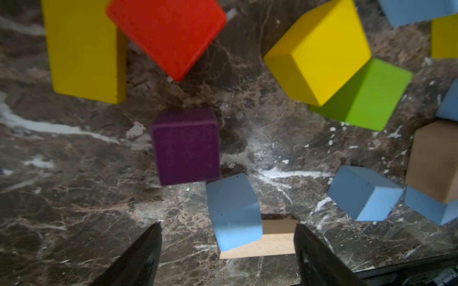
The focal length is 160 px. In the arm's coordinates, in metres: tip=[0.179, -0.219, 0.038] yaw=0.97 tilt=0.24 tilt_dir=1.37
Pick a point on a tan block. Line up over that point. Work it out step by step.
Tan block: at (274, 241)
Going straight down, the gripper lands at: (227, 231)
Error right in the picture ~ 0.044 m
Error up in the picture ~ -0.040 m
Picture right, in the arm's axes = (cos(yaw), sin(yaw)) = (cos(0.97), sin(0.97)) = (0.565, 0.825)
Picture up, in the arm's axes = (-sin(yaw), cos(yaw)) = (-0.825, 0.565)
Move = error right * picture right + error up * picture up = 0.044 * (0.565, 0.825) + (-0.040) * (-0.825, 0.565) = (0.058, 0.014) m
Goal = tip + move = (0.179, -0.219) + (0.058, 0.014) = (0.237, -0.205) m
Length of the move = sqrt(0.058**2 + 0.014**2) = 0.060 m
Lined up to begin with (within 0.02 m)? 0.060 >= 0.02, so no
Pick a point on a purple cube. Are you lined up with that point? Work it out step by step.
Purple cube: at (185, 146)
Going straight down, the gripper lands at: (227, 231)
Error right in the picture ~ -0.019 m
Error up in the picture ~ 0.054 m
Picture right, in the arm's axes = (cos(yaw), sin(yaw)) = (cos(0.97), sin(0.97)) = (0.565, 0.825)
Picture up, in the arm's axes = (-sin(yaw), cos(yaw)) = (-0.825, 0.565)
Move = error right * picture right + error up * picture up = -0.019 * (0.565, 0.825) + 0.054 * (-0.825, 0.565) = (-0.055, 0.015) m
Goal = tip + move = (0.179, -0.219) + (-0.055, 0.015) = (0.124, -0.204) m
Length of the move = sqrt((-0.055)**2 + 0.015**2) = 0.057 m
Lined up (within 0.02 m)? 0.057 >= 0.02, so no
